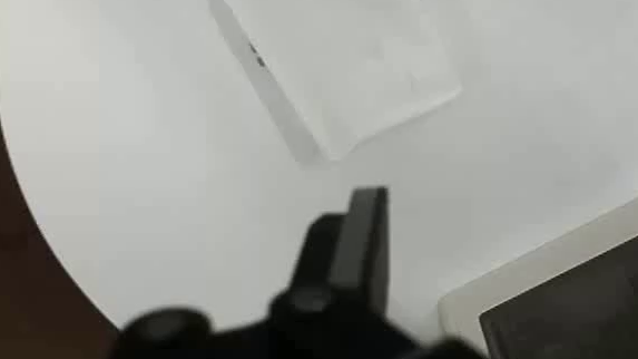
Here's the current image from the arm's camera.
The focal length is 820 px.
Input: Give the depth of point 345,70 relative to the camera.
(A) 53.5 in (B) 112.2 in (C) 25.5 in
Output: (C)
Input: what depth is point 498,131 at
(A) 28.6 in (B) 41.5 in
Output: (A)
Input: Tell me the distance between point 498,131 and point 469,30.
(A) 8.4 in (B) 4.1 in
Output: (B)
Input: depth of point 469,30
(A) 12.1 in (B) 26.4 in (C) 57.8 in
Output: (B)
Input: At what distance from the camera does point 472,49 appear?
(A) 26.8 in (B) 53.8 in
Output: (A)
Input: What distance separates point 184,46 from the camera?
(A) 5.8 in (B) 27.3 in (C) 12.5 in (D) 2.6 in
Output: (B)
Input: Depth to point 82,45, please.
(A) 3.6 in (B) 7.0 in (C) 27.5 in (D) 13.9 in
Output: (C)
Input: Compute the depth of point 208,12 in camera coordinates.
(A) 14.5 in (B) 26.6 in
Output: (B)
